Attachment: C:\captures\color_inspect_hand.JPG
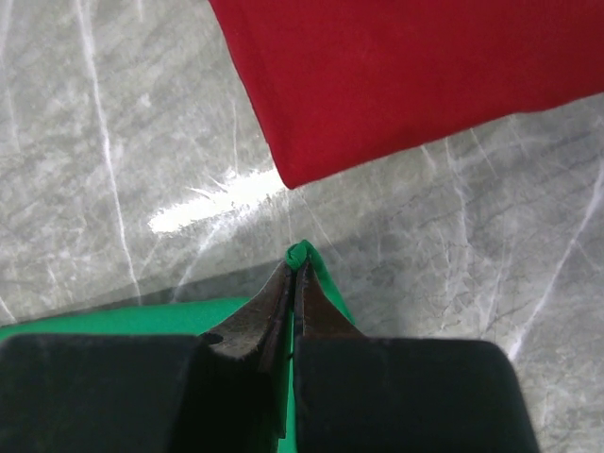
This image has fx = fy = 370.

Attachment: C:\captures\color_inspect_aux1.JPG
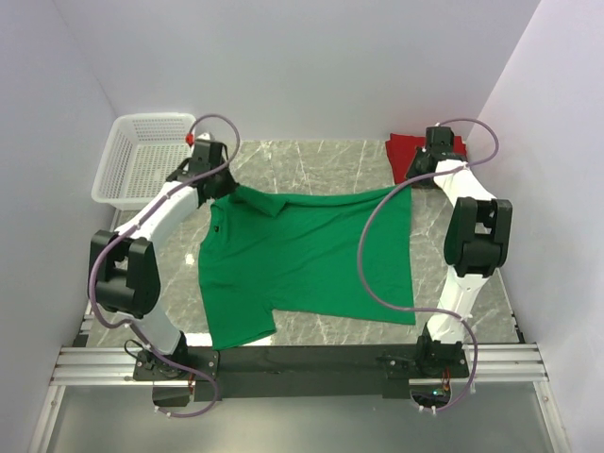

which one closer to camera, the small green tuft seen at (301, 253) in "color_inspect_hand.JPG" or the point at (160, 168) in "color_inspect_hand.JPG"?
the small green tuft seen at (301, 253) in "color_inspect_hand.JPG"
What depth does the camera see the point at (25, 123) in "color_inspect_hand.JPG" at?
26.0cm
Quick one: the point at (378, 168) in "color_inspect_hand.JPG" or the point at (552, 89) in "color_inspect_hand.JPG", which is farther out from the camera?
the point at (378, 168) in "color_inspect_hand.JPG"
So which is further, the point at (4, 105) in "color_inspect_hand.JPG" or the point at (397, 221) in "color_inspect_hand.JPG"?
the point at (4, 105) in "color_inspect_hand.JPG"
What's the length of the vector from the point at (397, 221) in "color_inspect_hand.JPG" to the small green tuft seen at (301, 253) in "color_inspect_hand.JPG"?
8.6cm
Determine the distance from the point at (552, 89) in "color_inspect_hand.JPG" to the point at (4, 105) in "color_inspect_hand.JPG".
34.0cm
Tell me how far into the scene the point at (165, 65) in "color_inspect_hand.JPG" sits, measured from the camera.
22.6cm
